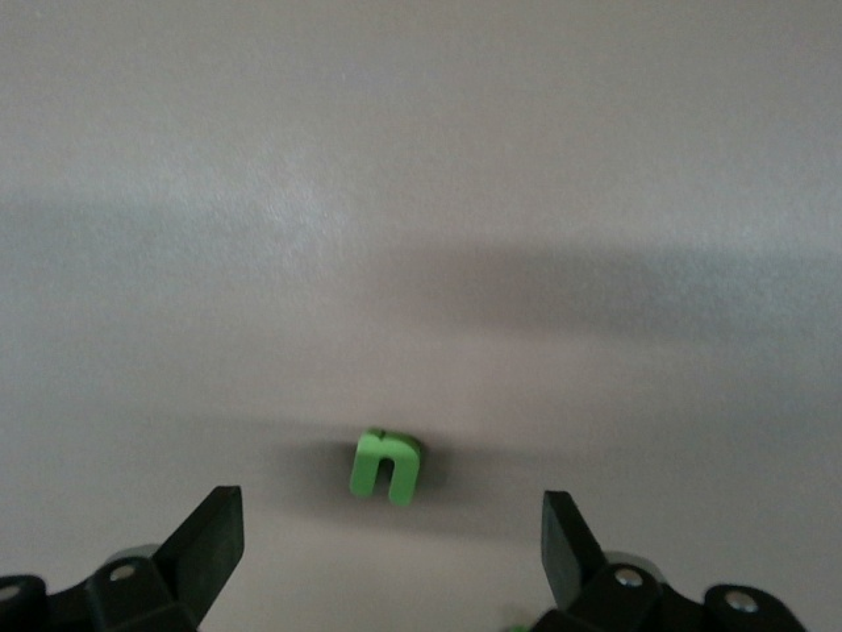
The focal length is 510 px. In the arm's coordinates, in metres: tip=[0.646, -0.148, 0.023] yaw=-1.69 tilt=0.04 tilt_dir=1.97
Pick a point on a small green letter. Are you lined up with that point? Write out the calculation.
Small green letter: at (378, 444)
Spot straight below the gripper: (398, 486)
Offset right in the image ≈ -0.007 m
Offset up in the image ≈ 0.015 m
Image right, in the arm's axes = (cos(yaw), sin(yaw)) = (cos(-1.69), sin(-1.69)) = (-0.119, -0.993)
Image up, in the arm's axes = (-sin(yaw), cos(yaw)) = (0.993, -0.119)
Move = offset right * image right + offset up * image up = -0.007 * (-0.119, -0.993) + 0.015 * (0.993, -0.119) = (0.016, 0.005) m
New position = tip + move = (0.646, -0.148) + (0.016, 0.005) = (0.662, -0.143) m
Distance to move = sqrt(0.016^2 + 0.005^2) = 0.017 m
Lined up (within 0.02 m)? 0.017 < 0.02, so yes
